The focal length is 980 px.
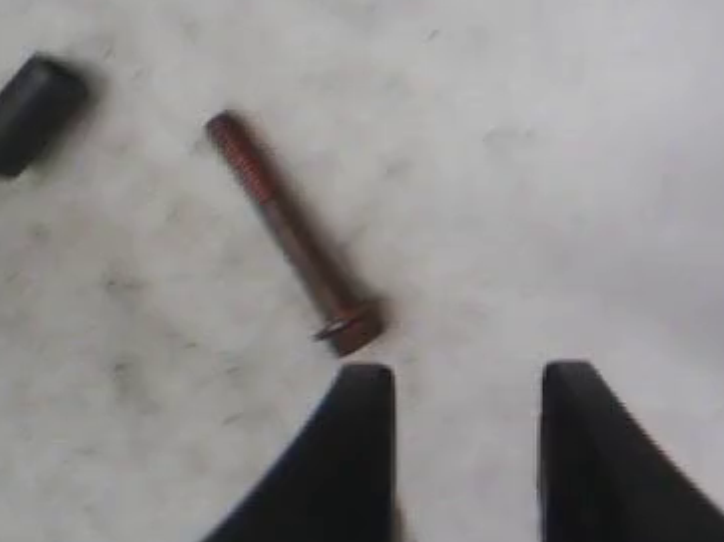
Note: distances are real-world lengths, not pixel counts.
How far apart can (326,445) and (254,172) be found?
176 millimetres

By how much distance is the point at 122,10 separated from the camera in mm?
271

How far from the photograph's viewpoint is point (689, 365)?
0.854 ft

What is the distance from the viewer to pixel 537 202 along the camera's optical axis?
0.26m

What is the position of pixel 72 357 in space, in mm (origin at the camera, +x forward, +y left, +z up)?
(295, 82, -24)

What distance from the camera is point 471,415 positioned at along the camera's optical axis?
0.903 feet

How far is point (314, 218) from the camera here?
27.2 cm

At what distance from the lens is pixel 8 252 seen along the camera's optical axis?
0.959 ft

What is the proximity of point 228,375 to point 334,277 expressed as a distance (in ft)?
0.15

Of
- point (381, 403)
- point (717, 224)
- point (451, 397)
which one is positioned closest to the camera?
point (381, 403)

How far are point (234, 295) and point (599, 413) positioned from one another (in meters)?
0.19

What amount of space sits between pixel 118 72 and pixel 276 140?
4.8 centimetres

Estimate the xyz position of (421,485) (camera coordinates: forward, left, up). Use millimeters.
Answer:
(283, -17, -60)

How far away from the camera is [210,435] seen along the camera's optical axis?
29.2 centimetres

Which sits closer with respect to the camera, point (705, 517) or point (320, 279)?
point (705, 517)

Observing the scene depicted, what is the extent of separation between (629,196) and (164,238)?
0.13 m

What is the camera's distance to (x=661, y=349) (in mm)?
261

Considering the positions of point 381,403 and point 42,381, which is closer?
point 381,403

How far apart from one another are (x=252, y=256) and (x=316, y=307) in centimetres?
2.3

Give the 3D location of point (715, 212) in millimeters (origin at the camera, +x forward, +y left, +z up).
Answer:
(251, -93, 15)

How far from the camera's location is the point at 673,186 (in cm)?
25.1

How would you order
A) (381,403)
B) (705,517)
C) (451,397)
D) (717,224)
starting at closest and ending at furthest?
1. (705,517)
2. (381,403)
3. (717,224)
4. (451,397)

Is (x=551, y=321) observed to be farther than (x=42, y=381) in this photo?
No
